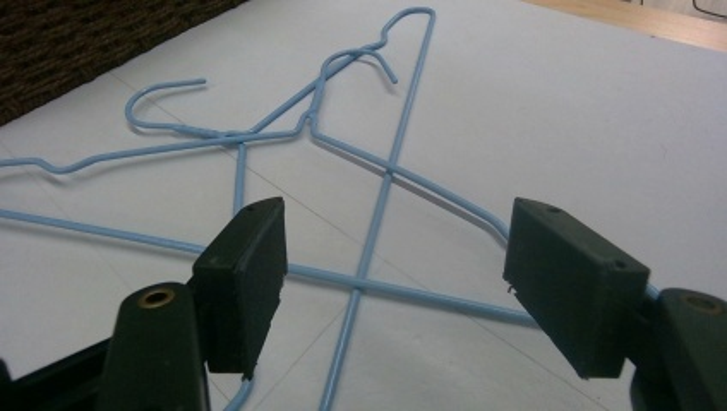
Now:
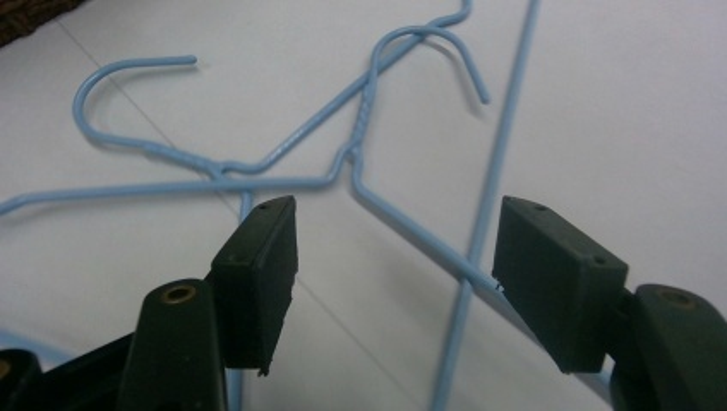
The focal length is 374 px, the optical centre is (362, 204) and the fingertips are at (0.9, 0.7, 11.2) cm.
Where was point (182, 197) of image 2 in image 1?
[198, 154]
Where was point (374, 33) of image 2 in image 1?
[322, 58]
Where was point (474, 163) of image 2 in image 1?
[391, 118]
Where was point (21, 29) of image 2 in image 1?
[87, 77]
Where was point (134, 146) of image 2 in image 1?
[166, 128]
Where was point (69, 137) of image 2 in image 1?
[120, 131]
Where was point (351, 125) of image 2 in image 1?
[309, 105]
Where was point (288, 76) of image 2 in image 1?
[267, 85]
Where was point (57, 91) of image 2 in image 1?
[112, 108]
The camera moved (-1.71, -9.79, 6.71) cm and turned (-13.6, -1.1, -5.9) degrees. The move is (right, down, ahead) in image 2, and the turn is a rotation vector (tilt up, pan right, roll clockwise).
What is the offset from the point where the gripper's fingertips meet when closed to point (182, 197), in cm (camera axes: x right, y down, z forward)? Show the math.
Match in image 1: (198, 154)
Lens distortion: small
Without the rotation = (198, 154) rotated by (13.6, 1.1, 5.9) degrees = (207, 42)
Parallax in y = 42 − 197 = -155 px
Pixels from centre = 42 − 204 = -162 px
Depth = (focal length × move down − pixels from centre × move ahead) ÷ parallax = (374 × (-9.79) − (-162) × 6.71) ÷ (-155) = (-3661.46 − (-1087.02)) ÷ (-155) = -2574.44 ÷ (-155) = 16.6 cm
Right of the camera = (x − centre x) × depth ÷ focal length = (182 − 362) × 16.6 ÷ 374 = -8.0 cm
Down from the camera = (y − centre y) × depth ÷ focal length = (197 − 204) × 16.6 ÷ 374 = -0.3 cm
Offset = (right, down, depth) − fingertips = (-8.0, -0.3, 16.6) − (0.9, 0.7, 11.2) = (-8.9, -1.0, 5.4) cm
Would the fingertips close on that exact spot? no
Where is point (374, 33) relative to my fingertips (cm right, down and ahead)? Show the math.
Match in image 1: (322, 58)
Lens distortion: small
Without the rotation = (322, 58) rotated by (13.6, 1.1, 5.9) degrees = (347, -60)
Parallax in y = -60 − 33 = -93 px
Pixels from centre = -60 − 204 = -264 px
Depth = (focal length × move down − pixels from centre × move ahead) ÷ parallax = (374 × (-9.79) − (-264) × 6.71) ÷ (-93) = (-3661.46 − (-1771.44)) ÷ (-93) = -1890.02 ÷ (-93) = 20.3 cm
Right of the camera = (x − centre x) × depth ÷ focal length = (374 − 362) × 20.3 ÷ 374 = 0.7 cm
Down from the camera = (y − centre y) × depth ÷ focal length = (33 − 204) × 20.3 ÷ 374 = -9.3 cm
Offset = (right, down, depth) − fingertips = (0.7, -9.3, 20.3) − (0.9, 0.7, 11.2) = (-0.2, -10.0, 9.1) cm
Would the fingertips close on that exact spot? no
